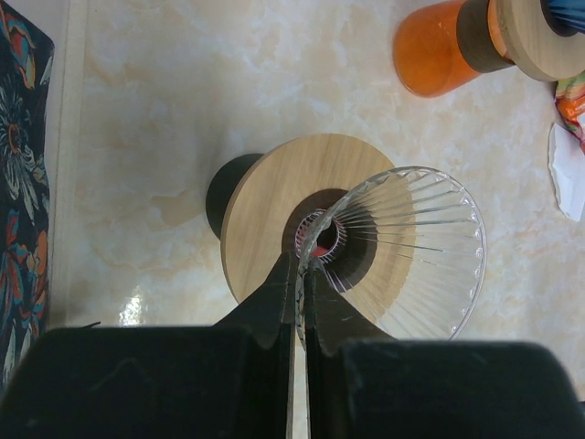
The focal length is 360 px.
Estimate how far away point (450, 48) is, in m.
0.32
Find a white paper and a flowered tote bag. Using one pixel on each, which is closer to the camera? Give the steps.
White paper: at (565, 155), depth ≈ 50.1 cm
Flowered tote bag: at (27, 50), depth ≈ 19.1 cm
Comparison: 19.1 < 50.1
Closer: flowered tote bag
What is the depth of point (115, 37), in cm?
26.6
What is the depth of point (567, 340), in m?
0.57
